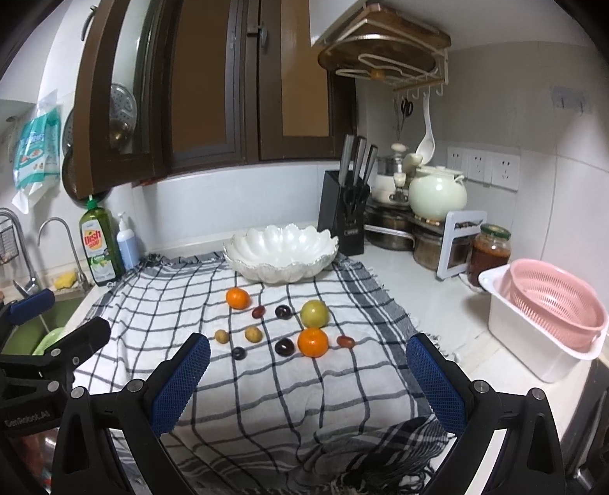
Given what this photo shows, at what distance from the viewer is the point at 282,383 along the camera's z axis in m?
0.28

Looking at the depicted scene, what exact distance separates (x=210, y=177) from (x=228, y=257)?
286 millimetres

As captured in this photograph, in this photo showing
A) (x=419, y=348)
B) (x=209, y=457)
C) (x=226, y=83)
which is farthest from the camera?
(x=226, y=83)

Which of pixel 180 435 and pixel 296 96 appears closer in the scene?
pixel 180 435

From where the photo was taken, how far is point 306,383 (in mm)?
278

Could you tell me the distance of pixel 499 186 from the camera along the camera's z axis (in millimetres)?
458

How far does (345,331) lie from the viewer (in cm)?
37.5

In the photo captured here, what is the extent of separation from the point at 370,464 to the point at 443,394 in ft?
0.57

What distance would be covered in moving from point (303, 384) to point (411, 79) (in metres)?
0.78

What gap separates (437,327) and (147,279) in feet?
2.31

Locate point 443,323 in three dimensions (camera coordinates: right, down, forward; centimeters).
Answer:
(25.4, 13.6, 37.0)

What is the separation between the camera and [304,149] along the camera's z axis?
30.69 inches

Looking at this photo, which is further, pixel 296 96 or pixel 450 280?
pixel 296 96

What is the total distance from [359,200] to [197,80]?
0.71 meters

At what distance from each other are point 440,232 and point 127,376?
0.67 metres

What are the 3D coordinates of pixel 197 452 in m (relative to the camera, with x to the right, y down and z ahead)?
(-0.123, 0.227, 0.175)

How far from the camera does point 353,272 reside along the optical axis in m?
0.57

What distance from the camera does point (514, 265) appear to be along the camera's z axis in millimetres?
314

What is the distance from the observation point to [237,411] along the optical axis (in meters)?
0.23

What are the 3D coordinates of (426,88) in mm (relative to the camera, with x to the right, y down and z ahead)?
(347, -466, 516)

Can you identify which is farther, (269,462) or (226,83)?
(226,83)

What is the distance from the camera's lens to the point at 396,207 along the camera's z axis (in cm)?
65.4

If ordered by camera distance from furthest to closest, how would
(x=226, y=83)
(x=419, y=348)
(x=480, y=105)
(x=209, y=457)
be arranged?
(x=226, y=83) → (x=480, y=105) → (x=209, y=457) → (x=419, y=348)
